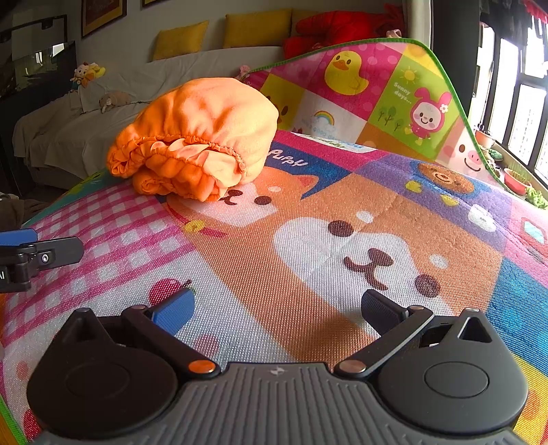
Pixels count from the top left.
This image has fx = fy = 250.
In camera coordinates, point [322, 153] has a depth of thirty-three centimetres.
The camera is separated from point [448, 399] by four centimetres.
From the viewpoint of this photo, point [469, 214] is twenty-two centimetres away.
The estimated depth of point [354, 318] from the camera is fifteen centimetres.
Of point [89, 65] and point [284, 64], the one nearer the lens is point [284, 64].
